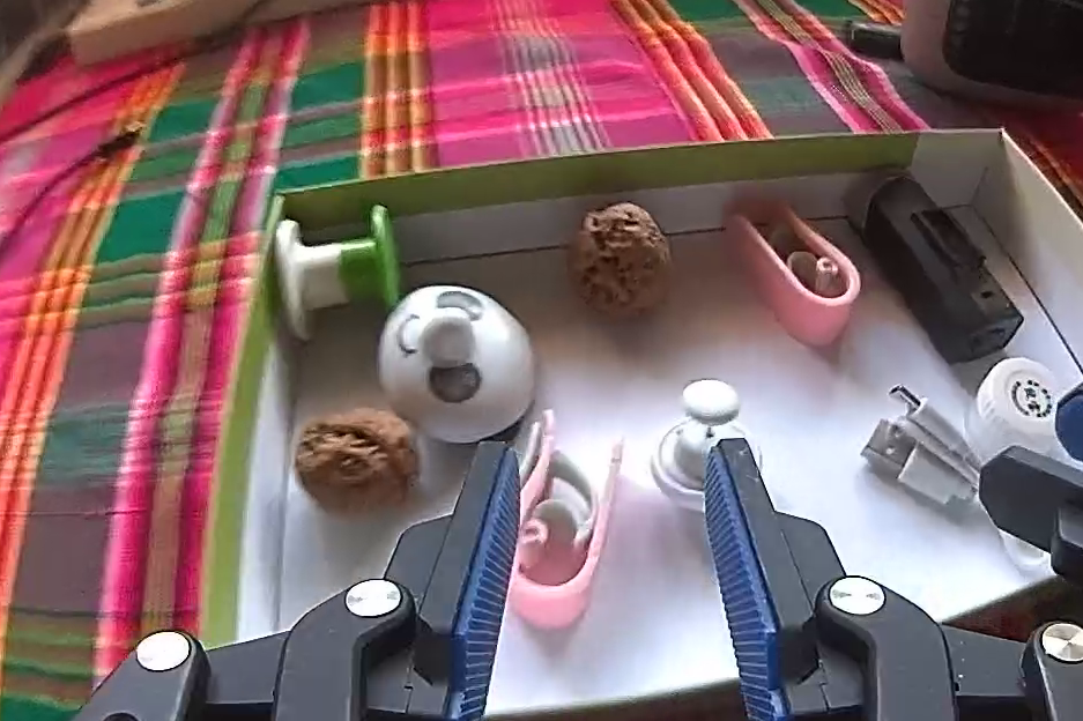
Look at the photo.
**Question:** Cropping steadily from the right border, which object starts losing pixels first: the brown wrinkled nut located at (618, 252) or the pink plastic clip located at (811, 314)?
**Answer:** The pink plastic clip.

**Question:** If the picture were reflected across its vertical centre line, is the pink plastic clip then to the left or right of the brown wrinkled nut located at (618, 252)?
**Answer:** Left.

